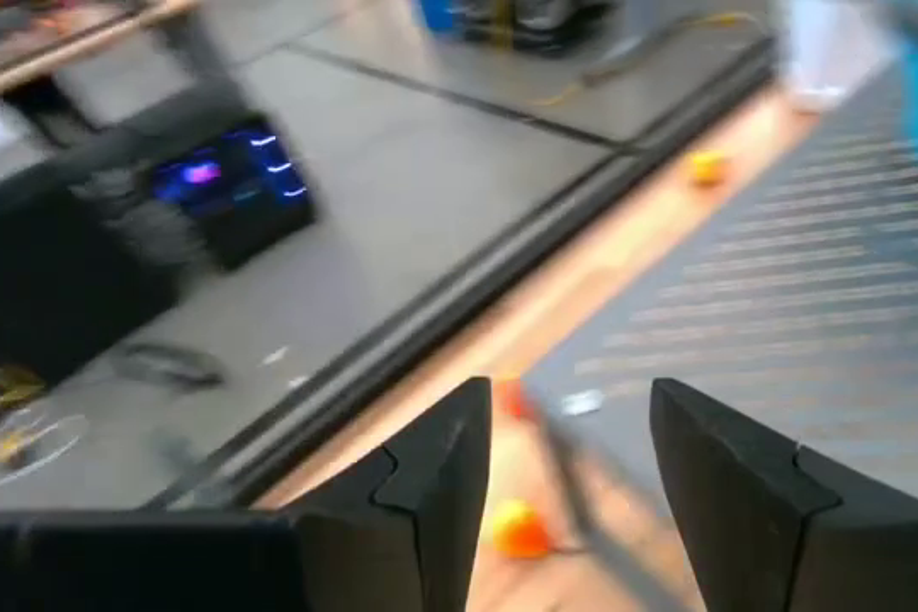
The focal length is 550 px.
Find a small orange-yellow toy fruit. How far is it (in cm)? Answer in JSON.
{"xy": [517, 529], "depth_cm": 30.8}
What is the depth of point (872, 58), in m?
0.50
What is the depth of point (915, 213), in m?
0.22
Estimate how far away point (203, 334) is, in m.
1.93
